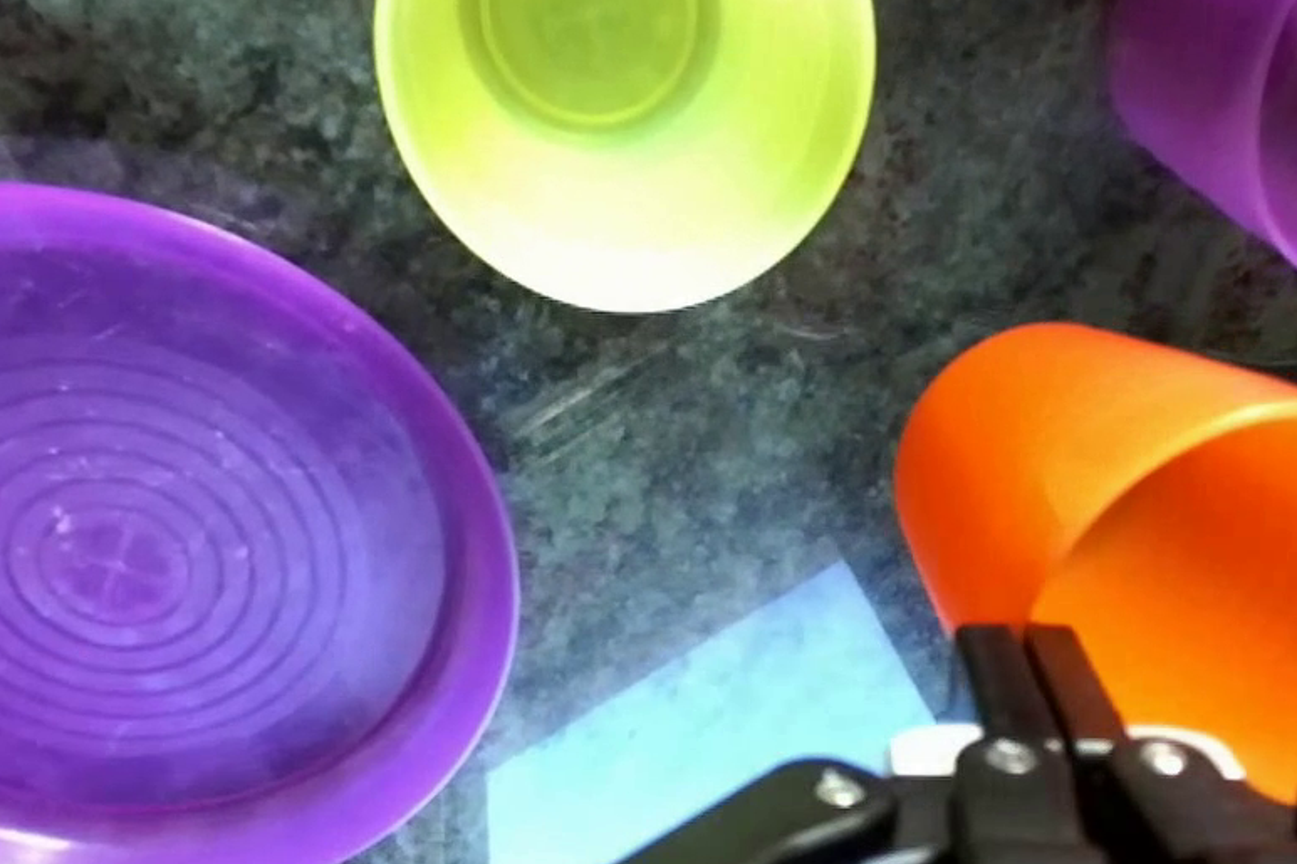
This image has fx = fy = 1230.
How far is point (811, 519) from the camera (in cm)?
33.4
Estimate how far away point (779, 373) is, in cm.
31.1
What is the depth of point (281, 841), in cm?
32.8
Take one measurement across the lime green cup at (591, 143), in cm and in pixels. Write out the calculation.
Physical size ≈ 7.3 cm
Edges: (395, 143), (861, 143)
Size in pixels = 861 - 395 = 466 px
